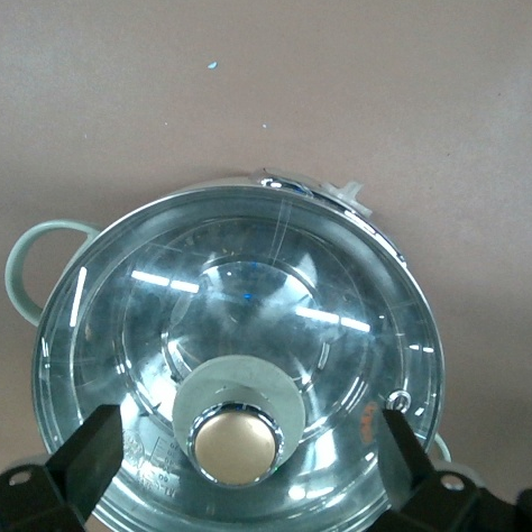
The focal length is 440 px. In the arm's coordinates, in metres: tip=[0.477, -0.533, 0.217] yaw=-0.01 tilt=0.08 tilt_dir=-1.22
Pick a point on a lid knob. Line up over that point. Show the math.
Lid knob: pixel (235, 442)
Spot straight below the gripper: (254, 378)
Offset right in the image ≈ -0.009 m
Offset up in the image ≈ -0.023 m
Image right, in the arm's axes = (cos(yaw), sin(yaw)) = (cos(-0.01), sin(-0.01)) = (1.000, -0.010)
Image up, in the arm's axes = (-sin(yaw), cos(yaw)) = (0.010, 1.000)
Move = offset right · image right + offset up · image up = -0.009 · (1.000, -0.010) + (-0.023) · (0.010, 1.000) = (-0.009, -0.023) m
Goal = tip + move = (0.477, -0.533) + (-0.009, -0.023) = (0.468, -0.556) m
Length of the move = √((-0.009)² + (-0.023)²) = 0.025 m
Lined up to begin with (within 0.02 m)? 0.025 ≥ 0.02, so no
